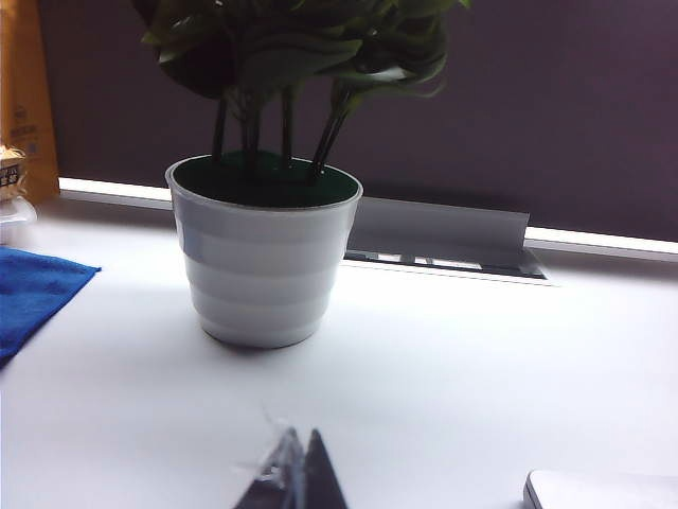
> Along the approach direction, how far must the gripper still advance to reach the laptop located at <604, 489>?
4.8 inches
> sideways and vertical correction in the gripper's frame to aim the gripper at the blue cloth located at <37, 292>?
11.1 inches to the left, then 6.6 inches down
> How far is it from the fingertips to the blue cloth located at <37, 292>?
17.7 inches
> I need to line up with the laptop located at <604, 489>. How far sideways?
6.3 inches to the right
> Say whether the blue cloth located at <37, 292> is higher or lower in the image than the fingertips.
higher
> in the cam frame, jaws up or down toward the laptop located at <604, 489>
down
